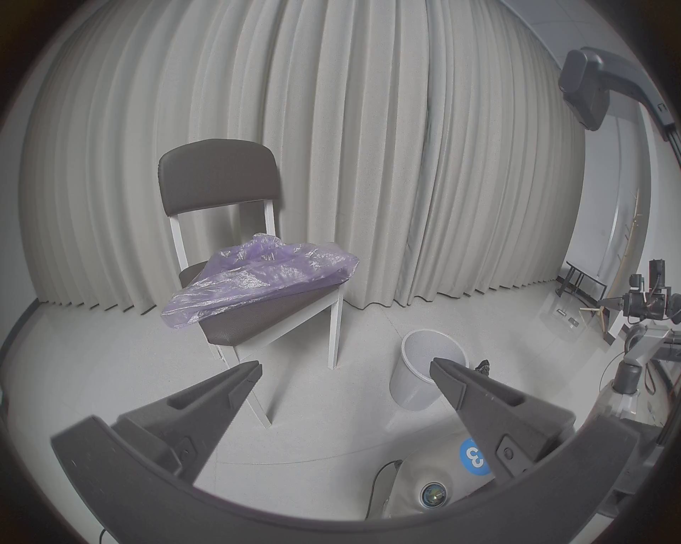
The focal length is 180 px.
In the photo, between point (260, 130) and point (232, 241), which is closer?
point (260, 130)

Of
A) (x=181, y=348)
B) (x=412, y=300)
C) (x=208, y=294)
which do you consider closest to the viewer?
(x=208, y=294)

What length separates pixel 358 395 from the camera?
0.597 meters

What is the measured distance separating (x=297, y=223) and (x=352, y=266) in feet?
1.498

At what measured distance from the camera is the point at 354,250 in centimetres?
95.9

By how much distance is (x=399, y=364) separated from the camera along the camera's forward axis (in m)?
0.534

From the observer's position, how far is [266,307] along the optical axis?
0.333 metres

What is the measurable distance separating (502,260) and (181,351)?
2.218m

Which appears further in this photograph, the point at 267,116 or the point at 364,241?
the point at 364,241

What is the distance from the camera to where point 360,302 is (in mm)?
1036

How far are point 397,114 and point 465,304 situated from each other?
1285 millimetres

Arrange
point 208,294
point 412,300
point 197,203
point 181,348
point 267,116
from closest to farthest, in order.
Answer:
1. point 208,294
2. point 197,203
3. point 267,116
4. point 181,348
5. point 412,300

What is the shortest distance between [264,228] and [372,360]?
0.721m

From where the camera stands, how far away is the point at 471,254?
1.072m

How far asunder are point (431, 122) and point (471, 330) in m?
1.153

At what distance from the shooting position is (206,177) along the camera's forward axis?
16.62 inches

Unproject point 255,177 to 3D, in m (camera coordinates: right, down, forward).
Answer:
(-0.285, -0.324, 0.547)

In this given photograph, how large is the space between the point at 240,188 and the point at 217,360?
683 millimetres

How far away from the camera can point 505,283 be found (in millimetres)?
1393

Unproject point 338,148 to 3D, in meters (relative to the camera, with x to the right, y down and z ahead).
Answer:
(-0.008, -0.498, 0.652)

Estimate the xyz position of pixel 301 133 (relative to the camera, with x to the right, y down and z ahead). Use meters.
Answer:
(-0.158, -0.569, 0.630)

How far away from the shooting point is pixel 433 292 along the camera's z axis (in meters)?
1.151

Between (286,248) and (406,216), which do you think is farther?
(406,216)
